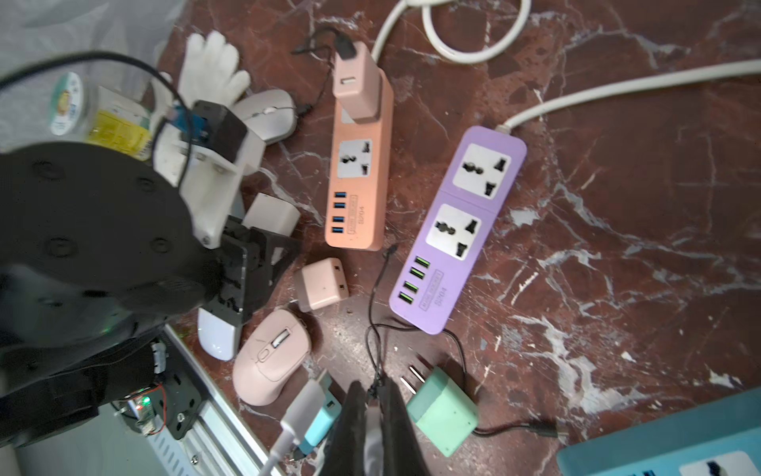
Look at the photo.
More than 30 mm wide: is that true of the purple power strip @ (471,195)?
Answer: Yes
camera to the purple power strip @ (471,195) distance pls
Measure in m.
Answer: 0.21 m
